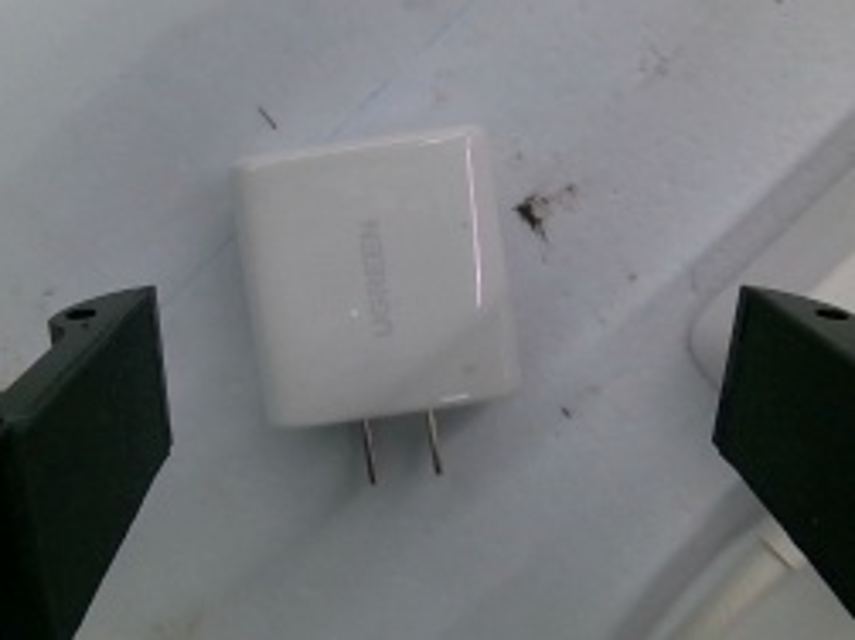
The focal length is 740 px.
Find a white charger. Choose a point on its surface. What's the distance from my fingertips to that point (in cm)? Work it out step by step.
Where the fingertips would meet: at (444, 336), depth: about 11.2 cm
White charger: at (376, 277), depth: about 12.4 cm
Forward = object depth - fingertip depth = 12.4 - 11.2 = 1.2 cm
Right of the fingertips: about -1.0 cm
Down from the fingertips: about -1.0 cm
Total distance = sqrt(forward^2 + right^2 + down^2) = sqrt(1.2^2 + (-1.0)^2 + (-1.0)^2) = 1.9 cm
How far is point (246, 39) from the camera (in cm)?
14.8
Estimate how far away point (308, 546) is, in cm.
15.7
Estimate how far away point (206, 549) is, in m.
0.157
